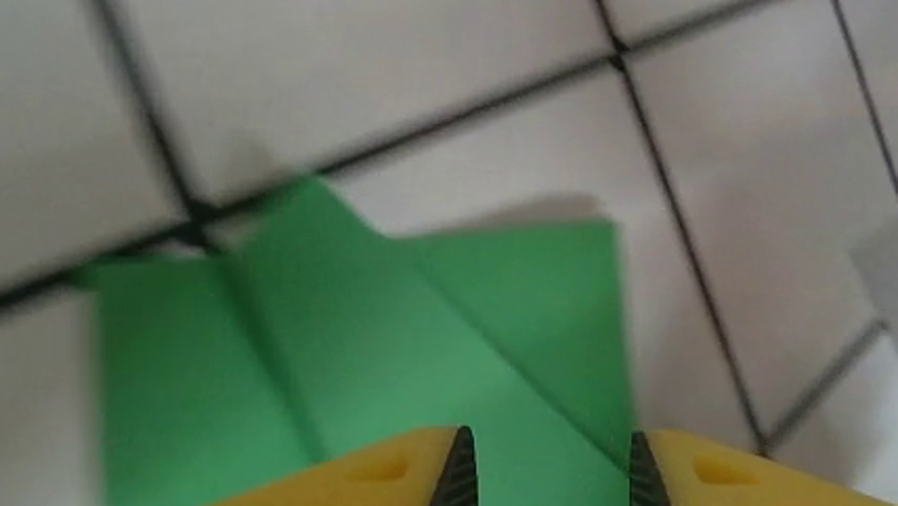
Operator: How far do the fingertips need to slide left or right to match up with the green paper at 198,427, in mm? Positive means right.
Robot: -51
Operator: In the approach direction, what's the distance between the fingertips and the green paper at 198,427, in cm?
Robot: 2.1
